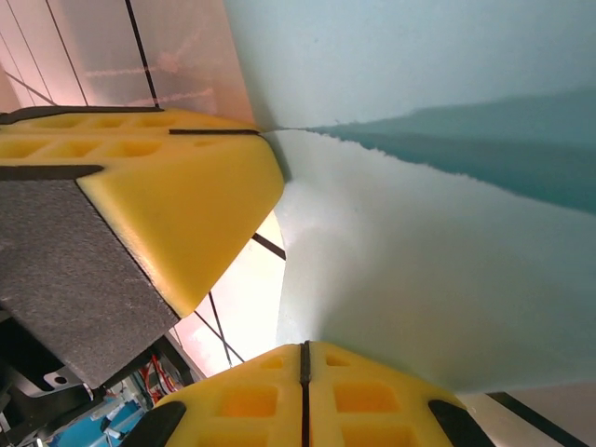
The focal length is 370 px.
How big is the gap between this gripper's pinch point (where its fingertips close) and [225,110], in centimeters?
7.0

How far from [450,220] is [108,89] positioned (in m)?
0.164

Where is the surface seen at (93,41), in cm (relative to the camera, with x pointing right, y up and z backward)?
(-8.5, 7.8, -15.2)

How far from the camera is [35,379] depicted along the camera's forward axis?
9.5 centimetres

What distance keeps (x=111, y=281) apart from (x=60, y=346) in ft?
0.074

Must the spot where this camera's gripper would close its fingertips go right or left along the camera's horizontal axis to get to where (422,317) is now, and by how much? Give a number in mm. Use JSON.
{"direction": "right", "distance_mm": 24}

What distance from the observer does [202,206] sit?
0.247 feet

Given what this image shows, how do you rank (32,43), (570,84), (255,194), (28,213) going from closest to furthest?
(570,84) < (28,213) < (255,194) < (32,43)

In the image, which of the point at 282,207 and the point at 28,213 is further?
the point at 282,207

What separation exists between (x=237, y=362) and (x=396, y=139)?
0.602 feet

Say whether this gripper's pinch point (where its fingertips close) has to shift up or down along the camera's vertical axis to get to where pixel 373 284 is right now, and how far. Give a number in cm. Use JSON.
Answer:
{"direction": "up", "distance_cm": 2.1}

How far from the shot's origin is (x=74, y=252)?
0.068 meters

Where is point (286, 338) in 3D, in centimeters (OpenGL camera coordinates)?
(-0.4, -4.2, -13.9)

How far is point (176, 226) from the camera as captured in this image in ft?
0.235

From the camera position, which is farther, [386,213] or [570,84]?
[386,213]

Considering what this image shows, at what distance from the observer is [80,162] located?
68 millimetres

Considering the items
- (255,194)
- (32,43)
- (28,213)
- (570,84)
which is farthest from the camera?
(32,43)

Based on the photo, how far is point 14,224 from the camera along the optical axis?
6.4 centimetres

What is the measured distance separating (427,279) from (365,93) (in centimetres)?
3.7

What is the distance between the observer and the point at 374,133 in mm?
66

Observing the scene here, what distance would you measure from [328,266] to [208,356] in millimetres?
200

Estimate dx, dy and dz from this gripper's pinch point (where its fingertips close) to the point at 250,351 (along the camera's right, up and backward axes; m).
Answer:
(-0.026, -0.027, -0.089)

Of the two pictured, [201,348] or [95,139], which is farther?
[201,348]

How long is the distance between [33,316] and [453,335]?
85 millimetres

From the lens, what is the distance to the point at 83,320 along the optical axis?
76mm

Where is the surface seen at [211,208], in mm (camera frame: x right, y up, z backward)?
(-18, 4, -77)

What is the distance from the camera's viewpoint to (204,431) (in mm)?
57
